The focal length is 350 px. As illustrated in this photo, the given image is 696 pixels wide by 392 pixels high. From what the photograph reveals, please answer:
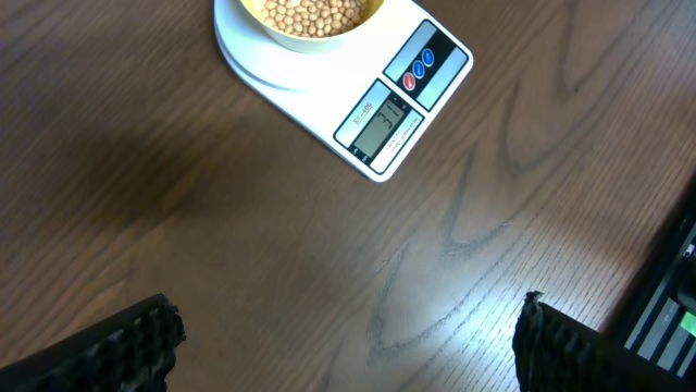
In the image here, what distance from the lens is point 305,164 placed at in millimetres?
321

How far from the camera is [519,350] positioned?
0.316 ft

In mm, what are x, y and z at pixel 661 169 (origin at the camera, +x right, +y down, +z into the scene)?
(307, -27, 346)

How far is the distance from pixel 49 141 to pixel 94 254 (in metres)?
0.108

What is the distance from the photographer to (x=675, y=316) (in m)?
0.315

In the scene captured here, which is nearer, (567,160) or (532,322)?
(532,322)

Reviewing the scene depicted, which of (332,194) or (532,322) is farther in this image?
(332,194)

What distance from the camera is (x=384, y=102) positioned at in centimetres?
31.1

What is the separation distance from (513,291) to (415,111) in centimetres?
18.7

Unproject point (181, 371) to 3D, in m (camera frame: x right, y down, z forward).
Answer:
(-0.144, 0.148, 0.296)

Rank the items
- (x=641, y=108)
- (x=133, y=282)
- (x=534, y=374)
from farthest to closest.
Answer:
(x=641, y=108), (x=133, y=282), (x=534, y=374)

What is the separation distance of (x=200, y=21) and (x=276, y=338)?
0.971 ft

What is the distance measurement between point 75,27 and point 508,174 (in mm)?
421

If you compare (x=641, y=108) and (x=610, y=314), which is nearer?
(x=610, y=314)

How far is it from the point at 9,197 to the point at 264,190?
217 millimetres

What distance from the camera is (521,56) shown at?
34.6 centimetres

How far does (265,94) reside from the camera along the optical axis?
0.989ft

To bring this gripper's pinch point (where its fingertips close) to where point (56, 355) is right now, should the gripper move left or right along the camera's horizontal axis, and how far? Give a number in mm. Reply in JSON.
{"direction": "left", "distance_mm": 51}

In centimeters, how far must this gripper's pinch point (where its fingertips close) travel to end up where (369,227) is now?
22.5

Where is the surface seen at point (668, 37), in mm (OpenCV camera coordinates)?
(325, -163, 359)

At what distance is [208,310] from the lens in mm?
303

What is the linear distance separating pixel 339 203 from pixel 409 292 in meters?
0.101

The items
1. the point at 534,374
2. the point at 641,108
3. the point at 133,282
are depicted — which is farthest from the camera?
the point at 641,108

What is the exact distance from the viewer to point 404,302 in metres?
0.315

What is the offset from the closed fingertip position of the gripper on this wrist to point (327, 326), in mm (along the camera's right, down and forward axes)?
(-20, 79, 213)

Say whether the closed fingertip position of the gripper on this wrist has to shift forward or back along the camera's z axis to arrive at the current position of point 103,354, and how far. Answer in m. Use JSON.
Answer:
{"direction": "back", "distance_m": 0.026}

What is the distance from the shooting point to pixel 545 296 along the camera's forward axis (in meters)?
0.325
